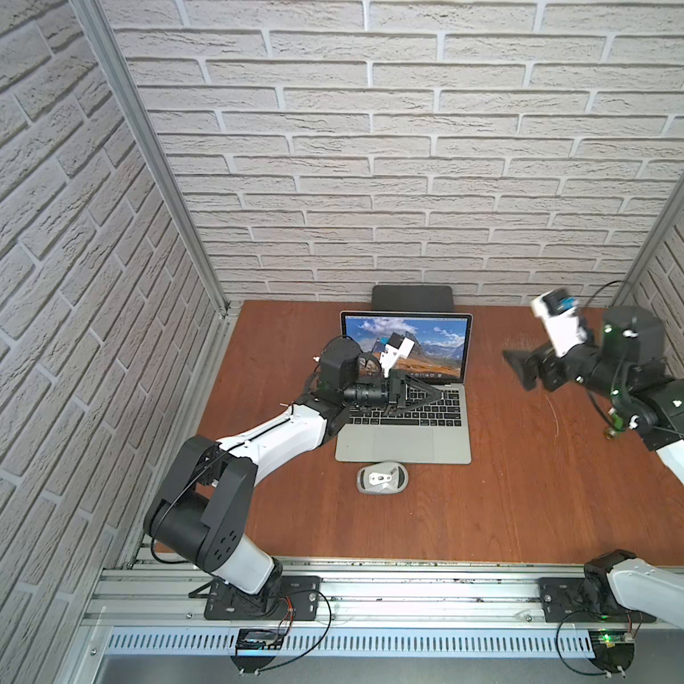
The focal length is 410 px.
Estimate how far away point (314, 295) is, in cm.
124.6
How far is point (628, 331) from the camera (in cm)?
48.9
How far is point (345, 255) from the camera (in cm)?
113.2
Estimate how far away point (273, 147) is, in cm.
90.7
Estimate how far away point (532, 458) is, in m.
0.936
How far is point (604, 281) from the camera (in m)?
1.201
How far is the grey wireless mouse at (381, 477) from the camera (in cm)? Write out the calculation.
Actual size: about 11.2 cm
Opposite edges: (354, 477), (408, 477)
Size in the image = 408 - 354 = 54 px
Depth = focal length * actual size / size in the image = 410 * 11.2 / 54 = 85.0 cm
